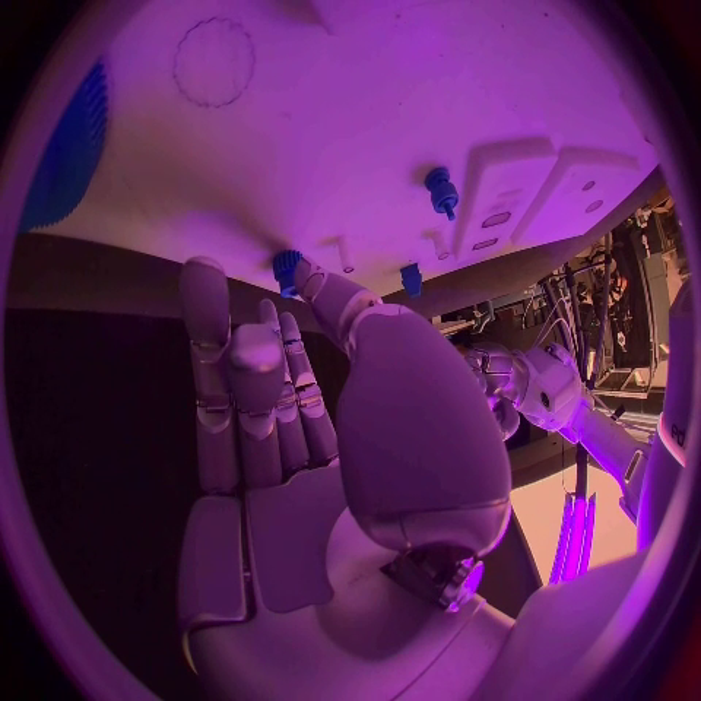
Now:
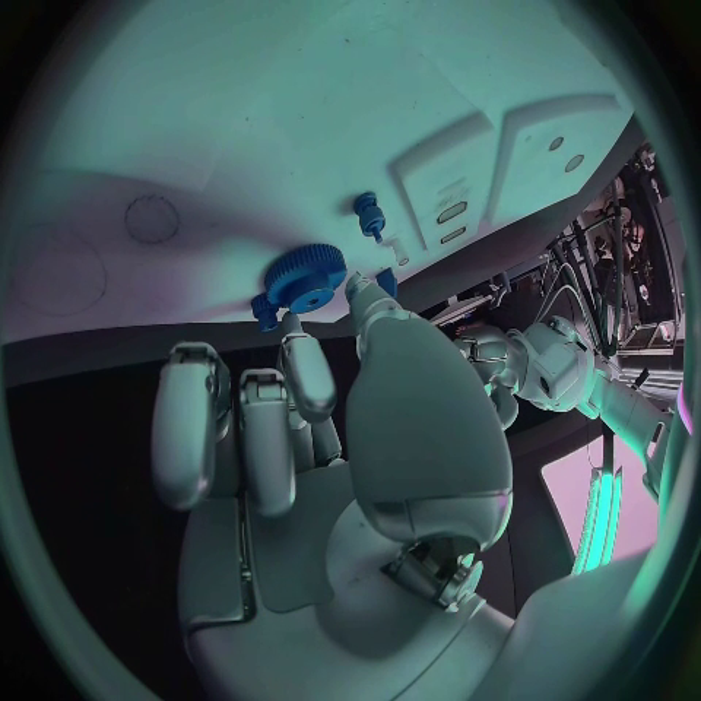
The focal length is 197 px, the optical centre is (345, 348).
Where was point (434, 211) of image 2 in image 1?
[486, 212]
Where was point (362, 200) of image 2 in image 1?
[439, 174]
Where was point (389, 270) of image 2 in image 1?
[415, 266]
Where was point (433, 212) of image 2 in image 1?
[484, 213]
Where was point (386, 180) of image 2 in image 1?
[462, 165]
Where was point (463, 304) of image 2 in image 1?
[448, 325]
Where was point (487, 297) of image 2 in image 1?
[469, 322]
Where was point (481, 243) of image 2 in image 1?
[494, 262]
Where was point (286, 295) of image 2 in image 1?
moved
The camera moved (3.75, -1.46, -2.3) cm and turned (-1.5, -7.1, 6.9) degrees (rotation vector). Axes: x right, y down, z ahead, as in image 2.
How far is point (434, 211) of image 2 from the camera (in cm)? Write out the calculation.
Match in image 1: (486, 212)
Lens distortion: too large to triangulate
Estimated depth ≈ 10.8 cm
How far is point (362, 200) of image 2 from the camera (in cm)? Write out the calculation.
Match in image 1: (439, 174)
Lens distortion: too large to triangulate
Estimated depth ≈ 9.1 cm
